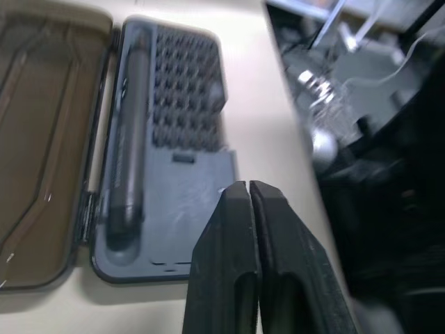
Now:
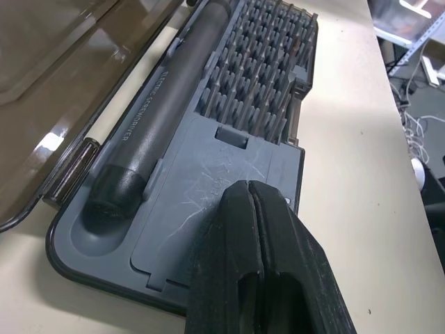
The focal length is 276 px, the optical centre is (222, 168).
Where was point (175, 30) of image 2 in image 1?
[106, 75]
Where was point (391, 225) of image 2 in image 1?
[295, 199]
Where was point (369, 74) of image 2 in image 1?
[272, 78]
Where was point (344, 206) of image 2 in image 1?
hidden
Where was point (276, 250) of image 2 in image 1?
on the gripper
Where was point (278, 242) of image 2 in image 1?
on the gripper
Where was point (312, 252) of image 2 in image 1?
on the gripper
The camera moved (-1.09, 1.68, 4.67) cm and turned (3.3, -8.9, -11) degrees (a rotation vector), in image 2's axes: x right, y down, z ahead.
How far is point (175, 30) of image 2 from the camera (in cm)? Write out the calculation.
Same point in image 1: (106, 75)
Lens distortion: small
With the camera's turn undone = (106, 75) rotated by (-3.3, 8.9, 11) degrees = (172, 81)
Disparity in y = 81 - 30 = 51 px
Pixels from centre = 81 - 168 = -87 px
Depth = (focal length * move down - pixels from centre * move ahead) / disparity = (276 * 1.68 - (-87) * 4.67) / 51 = (463.68 - (-406.29)) / 51 = 869.97 / 51 = 17.1 cm
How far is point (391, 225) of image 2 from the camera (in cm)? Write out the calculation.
Same point in image 1: (295, 199)
Lens distortion: small
With the camera's turn undone = (295, 199) rotated by (-3.3, 8.9, 11) degrees = (334, 236)
Disparity in x = 334 - 391 = -57 px
Pixels from centre = 334 - 222 = 112 px
Depth = (focal length * move right - pixels from centre * move ahead) / disparity = (276 * (-1.09) - 112 * 4.67) / (-57) = (-300.84 - 523.04) / (-57) = -823.88 / (-57) = 14.5 cm
